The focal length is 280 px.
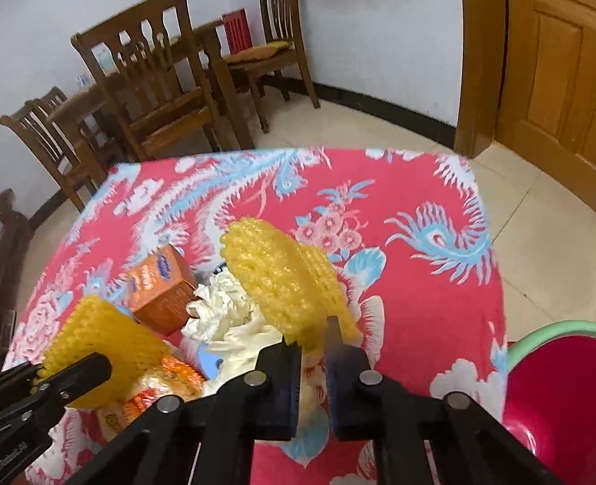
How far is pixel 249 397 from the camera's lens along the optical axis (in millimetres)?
69

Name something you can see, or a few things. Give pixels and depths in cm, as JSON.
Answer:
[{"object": "orange snack packet", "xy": [167, 379], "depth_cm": 16.0}]

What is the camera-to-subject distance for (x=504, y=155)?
1.056 meters

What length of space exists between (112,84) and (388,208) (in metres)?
1.035

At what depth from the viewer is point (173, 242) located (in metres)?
0.278

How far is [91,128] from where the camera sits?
5.266ft

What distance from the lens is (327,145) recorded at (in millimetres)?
1363

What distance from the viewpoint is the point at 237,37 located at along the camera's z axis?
172.6 centimetres

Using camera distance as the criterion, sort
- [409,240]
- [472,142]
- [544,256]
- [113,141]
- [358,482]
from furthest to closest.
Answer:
1. [113,141]
2. [472,142]
3. [544,256]
4. [409,240]
5. [358,482]

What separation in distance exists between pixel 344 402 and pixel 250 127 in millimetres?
1797

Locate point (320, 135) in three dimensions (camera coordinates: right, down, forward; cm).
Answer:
(11.4, -57.4, 144.4)

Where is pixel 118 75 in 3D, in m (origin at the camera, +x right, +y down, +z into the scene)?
(-0.639, -0.589, 0.723)

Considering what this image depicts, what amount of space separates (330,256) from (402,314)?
0.242 feet

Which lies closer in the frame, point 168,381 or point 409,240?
point 168,381

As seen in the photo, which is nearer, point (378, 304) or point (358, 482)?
point (358, 482)

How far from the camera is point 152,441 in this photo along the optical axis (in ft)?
0.161

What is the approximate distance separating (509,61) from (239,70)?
53.23 inches

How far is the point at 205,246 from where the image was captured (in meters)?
0.263
